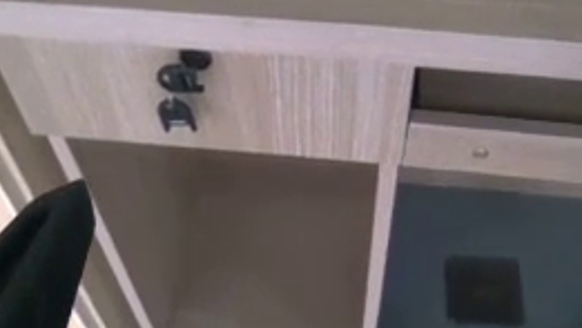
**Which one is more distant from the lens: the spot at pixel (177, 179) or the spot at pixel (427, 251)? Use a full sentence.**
Looking at the spot at pixel (177, 179) and the spot at pixel (427, 251), the one further back is the spot at pixel (427, 251).

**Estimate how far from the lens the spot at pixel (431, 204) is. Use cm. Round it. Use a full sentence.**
Along the camera's viewing axis, the spot at pixel (431, 204) is 121 centimetres out.

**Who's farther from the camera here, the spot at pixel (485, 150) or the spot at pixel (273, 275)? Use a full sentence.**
Of the spot at pixel (485, 150) and the spot at pixel (273, 275), the one farther from the camera is the spot at pixel (273, 275).

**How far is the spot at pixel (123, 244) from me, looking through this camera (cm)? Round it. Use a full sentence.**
The distance from the camera to the spot at pixel (123, 244) is 77 centimetres.

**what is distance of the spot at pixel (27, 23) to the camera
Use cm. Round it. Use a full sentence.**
Seen from the camera, the spot at pixel (27, 23) lies at a depth of 47 centimetres.

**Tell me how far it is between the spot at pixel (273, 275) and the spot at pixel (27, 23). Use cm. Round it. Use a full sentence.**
The vector from the spot at pixel (273, 275) to the spot at pixel (27, 23) has a length of 60 centimetres.

